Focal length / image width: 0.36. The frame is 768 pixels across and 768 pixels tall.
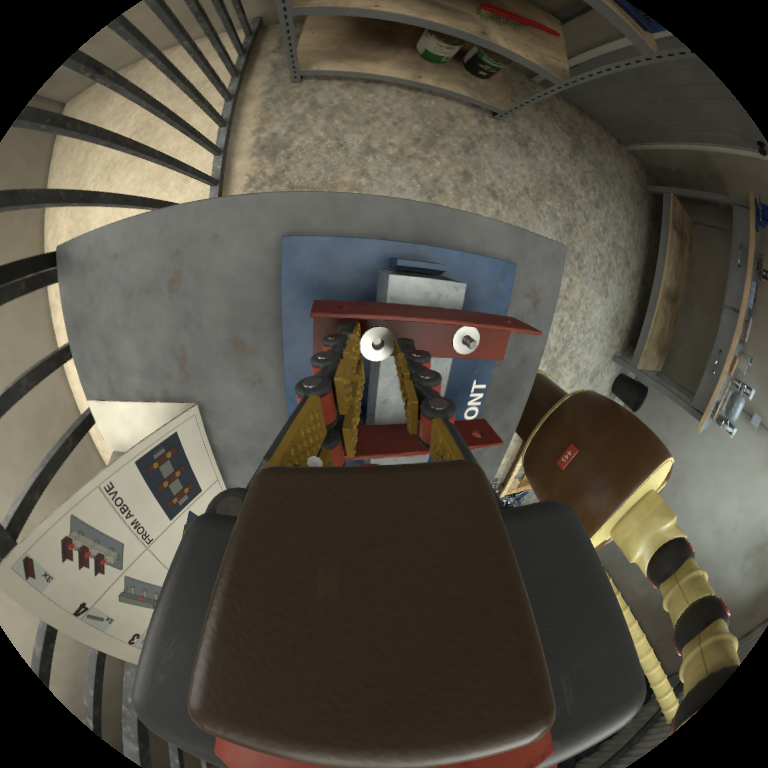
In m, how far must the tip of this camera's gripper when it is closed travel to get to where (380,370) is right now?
0.043

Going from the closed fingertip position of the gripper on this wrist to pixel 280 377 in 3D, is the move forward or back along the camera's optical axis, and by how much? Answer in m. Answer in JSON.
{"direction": "forward", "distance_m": 0.085}

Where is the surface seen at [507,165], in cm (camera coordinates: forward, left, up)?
(86.1, -55.4, 98.0)

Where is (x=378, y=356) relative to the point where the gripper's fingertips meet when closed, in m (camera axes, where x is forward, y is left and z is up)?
(0.013, 0.000, 0.006)

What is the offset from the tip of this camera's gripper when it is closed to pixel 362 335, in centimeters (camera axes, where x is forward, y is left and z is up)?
(0.5, 1.0, 1.9)

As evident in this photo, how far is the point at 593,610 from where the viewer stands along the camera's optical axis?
2.4 cm

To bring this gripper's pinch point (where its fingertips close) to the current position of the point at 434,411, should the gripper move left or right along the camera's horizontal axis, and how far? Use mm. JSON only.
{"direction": "right", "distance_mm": 23}

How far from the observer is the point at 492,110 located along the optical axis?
0.671m

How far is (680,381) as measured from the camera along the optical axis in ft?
4.161

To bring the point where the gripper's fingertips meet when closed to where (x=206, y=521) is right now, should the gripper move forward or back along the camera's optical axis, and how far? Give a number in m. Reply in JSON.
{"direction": "back", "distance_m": 0.123}

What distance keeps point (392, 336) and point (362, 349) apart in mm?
21

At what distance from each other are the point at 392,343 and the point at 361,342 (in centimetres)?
2.1

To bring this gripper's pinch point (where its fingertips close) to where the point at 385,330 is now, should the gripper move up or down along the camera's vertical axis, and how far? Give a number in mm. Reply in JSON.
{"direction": "up", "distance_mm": 22}

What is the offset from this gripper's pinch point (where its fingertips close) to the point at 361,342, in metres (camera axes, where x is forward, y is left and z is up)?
(0.005, 0.011, 0.014)

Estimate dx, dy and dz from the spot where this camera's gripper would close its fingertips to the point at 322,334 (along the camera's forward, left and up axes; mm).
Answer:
(17, 39, 22)

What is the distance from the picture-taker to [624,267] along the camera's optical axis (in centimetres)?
120.4

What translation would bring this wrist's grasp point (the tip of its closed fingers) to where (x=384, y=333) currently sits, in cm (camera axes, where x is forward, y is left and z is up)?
(0.7, -0.4, 2.0)

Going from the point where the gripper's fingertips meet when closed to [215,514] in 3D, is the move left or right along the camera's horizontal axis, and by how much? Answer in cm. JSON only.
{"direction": "left", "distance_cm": 3.5}

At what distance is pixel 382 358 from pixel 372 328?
0.023m

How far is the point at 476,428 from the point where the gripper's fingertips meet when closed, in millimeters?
125
